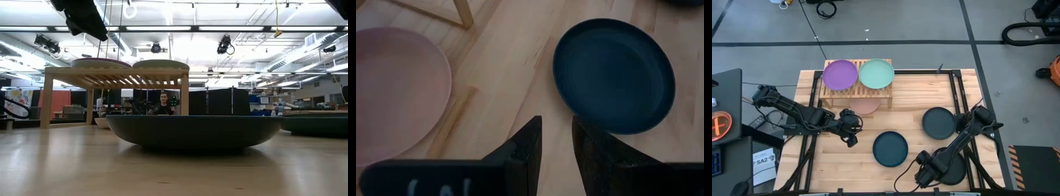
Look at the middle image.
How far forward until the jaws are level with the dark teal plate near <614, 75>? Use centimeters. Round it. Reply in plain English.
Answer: Along the gripper's pointing direction, the dark teal plate near <614, 75> lies ahead of the fingertips by 21 cm.
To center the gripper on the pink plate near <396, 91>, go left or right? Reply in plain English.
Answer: To grasp the pink plate near <396, 91>, the jaws have to slide left.
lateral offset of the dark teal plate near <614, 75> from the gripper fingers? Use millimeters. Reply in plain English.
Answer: Measured sideways from the fingers, the position of the dark teal plate near <614, 75> is 109 mm right.
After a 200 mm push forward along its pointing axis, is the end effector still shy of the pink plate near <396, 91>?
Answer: no
